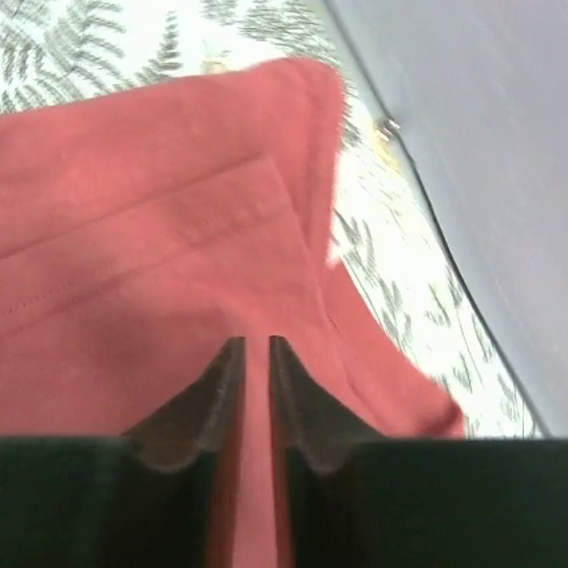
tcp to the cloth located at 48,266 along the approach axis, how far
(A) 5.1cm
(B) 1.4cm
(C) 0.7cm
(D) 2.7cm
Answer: D
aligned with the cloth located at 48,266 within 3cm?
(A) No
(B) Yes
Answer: A
